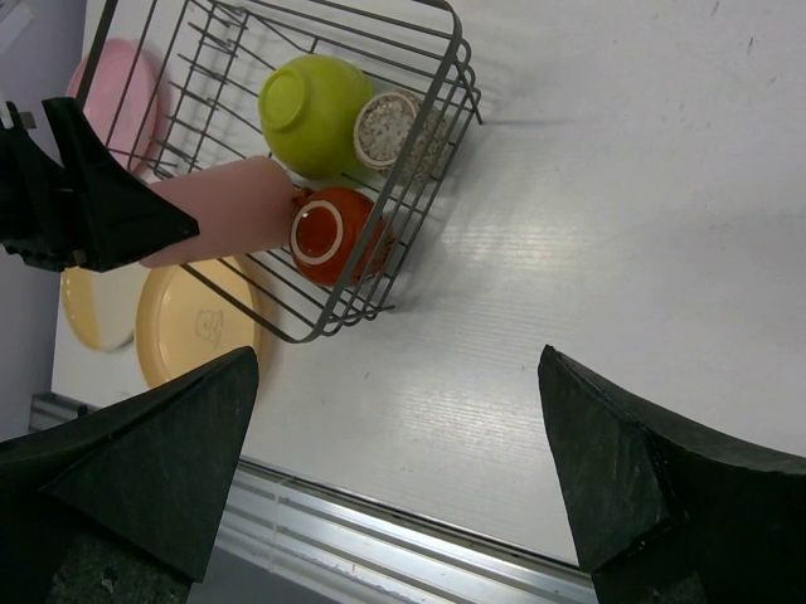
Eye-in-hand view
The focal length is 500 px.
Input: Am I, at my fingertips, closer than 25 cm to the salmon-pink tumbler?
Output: No
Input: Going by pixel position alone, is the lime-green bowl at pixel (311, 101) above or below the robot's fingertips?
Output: Above
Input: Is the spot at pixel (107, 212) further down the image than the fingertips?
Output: No
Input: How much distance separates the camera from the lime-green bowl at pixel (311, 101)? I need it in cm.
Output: About 40.0 cm
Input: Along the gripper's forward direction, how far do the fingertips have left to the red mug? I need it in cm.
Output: About 20.7 cm
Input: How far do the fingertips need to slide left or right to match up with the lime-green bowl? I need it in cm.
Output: 7.9 cm to the left
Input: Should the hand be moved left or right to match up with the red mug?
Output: Left
